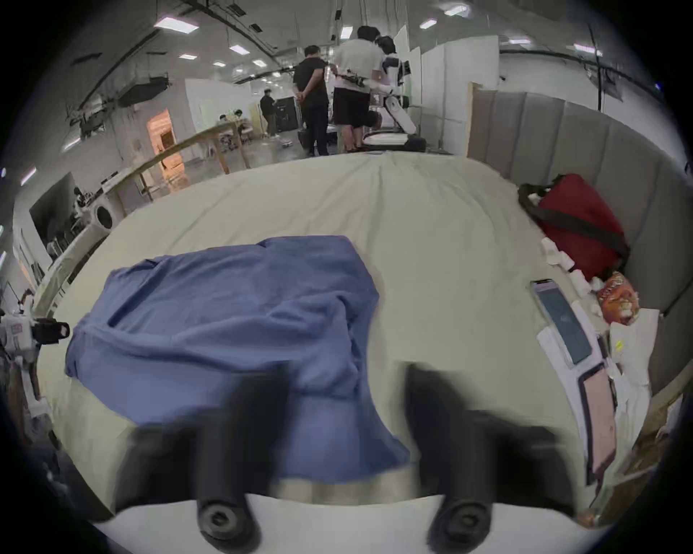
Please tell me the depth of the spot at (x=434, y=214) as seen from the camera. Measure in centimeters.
35.6 cm.
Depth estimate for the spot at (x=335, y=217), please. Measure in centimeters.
36.6 cm.
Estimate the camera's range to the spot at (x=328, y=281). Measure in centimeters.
23.2 cm.
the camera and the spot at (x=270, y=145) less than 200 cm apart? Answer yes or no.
No.
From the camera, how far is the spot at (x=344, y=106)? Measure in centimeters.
172.4 cm.
